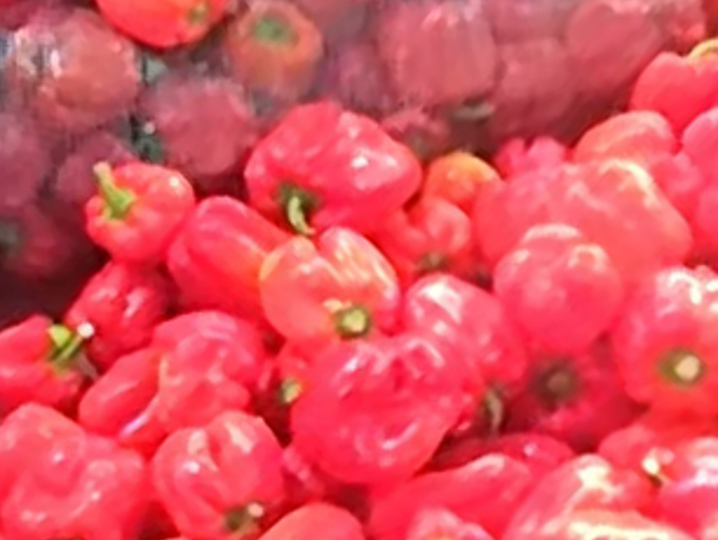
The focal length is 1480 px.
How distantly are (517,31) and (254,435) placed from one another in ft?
1.404

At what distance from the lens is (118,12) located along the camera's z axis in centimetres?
108.3

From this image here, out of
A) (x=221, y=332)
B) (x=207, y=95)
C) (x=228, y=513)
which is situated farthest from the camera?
(x=207, y=95)

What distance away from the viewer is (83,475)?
880 mm

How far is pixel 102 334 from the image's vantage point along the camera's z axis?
1.035 meters

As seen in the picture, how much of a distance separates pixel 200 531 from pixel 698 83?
544 mm

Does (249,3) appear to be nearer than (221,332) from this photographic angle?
No

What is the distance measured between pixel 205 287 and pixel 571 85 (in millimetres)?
341

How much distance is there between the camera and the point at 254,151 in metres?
1.070

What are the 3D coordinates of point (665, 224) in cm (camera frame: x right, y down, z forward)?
(20.4, -3.1, 102.4)

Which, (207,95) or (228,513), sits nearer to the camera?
(228,513)

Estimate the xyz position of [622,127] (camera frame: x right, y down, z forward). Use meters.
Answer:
(0.198, -0.108, 1.143)

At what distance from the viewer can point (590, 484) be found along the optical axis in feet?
2.764

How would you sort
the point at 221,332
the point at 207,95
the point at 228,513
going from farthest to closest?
the point at 207,95 > the point at 221,332 > the point at 228,513

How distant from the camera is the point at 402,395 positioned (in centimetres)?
86.5

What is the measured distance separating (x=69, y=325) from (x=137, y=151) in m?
0.138

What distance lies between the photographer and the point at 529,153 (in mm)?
1170

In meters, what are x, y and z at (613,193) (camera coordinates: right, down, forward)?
(0.168, -0.051, 1.008)

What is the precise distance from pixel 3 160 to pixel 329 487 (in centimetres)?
34.6

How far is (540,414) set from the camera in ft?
3.215

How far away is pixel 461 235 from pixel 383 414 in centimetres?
28.0

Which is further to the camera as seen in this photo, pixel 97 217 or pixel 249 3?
pixel 249 3

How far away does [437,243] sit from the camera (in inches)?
43.63
